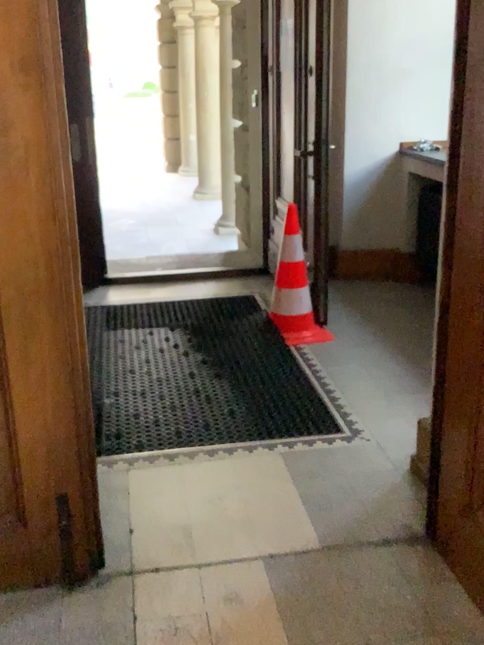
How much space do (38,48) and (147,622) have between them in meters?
1.53

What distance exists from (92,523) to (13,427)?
389 millimetres

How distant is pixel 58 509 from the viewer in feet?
6.97

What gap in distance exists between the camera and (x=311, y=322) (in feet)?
13.4

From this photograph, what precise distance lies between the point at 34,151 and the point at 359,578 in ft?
4.97

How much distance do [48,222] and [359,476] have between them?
5.02ft

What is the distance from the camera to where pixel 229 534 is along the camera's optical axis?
2434 mm

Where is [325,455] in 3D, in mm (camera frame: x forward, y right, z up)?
(2896, 324, -516)

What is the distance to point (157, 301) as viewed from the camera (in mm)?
4732

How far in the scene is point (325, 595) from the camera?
215cm

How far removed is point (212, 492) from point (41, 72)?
1.58 m

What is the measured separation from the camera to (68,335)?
1.97 meters

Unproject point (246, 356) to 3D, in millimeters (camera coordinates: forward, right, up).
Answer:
(3873, 24, -176)

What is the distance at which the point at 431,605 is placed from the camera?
2.10 metres

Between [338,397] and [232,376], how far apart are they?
56 cm

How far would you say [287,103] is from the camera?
4117 millimetres

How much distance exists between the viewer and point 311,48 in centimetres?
396

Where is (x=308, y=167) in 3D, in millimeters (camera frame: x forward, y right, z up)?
(4140, 375, 876)
